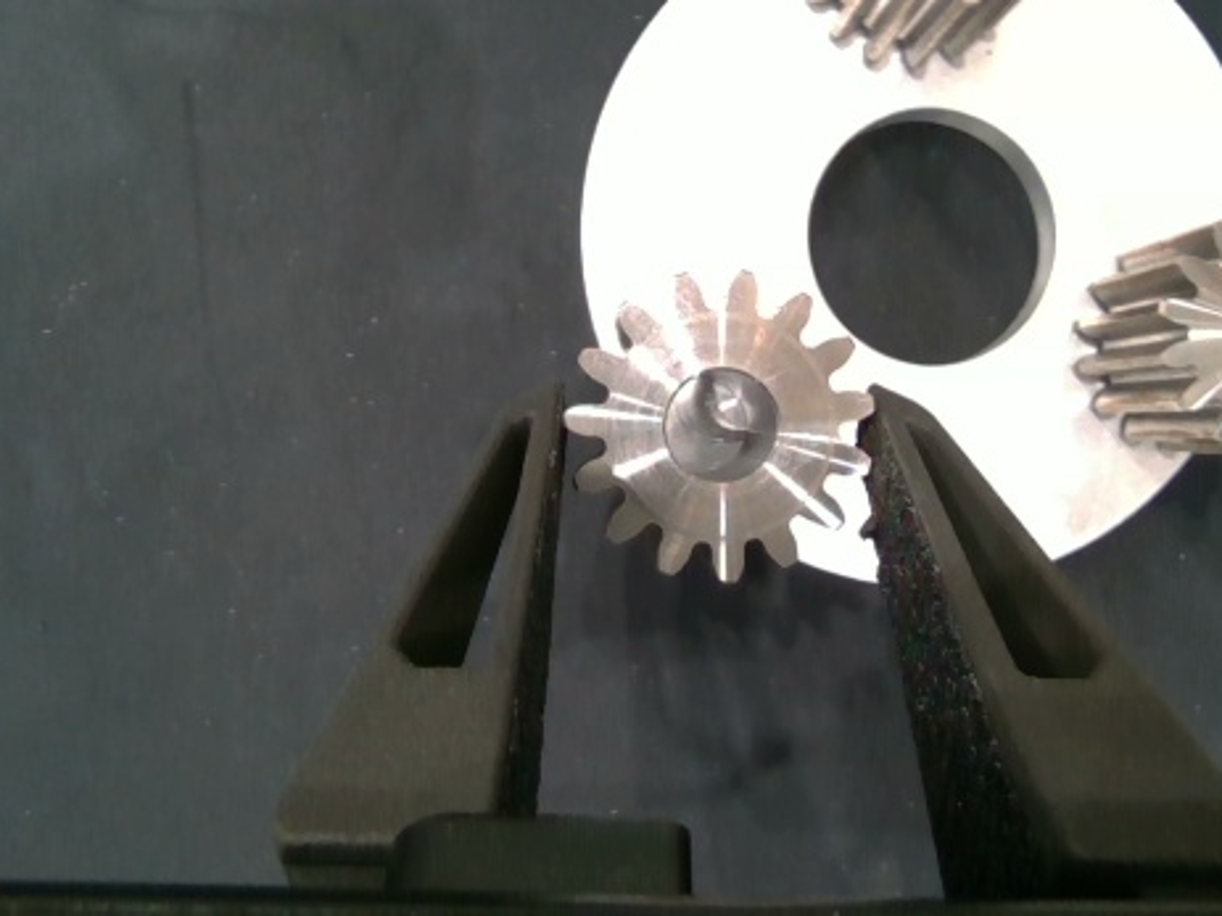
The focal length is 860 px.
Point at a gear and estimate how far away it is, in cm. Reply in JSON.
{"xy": [724, 418], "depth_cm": 11.4}
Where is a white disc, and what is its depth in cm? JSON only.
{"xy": [1093, 93], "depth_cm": 17.1}
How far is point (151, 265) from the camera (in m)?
0.17
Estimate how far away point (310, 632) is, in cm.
17.1
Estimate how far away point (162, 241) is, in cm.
16.7
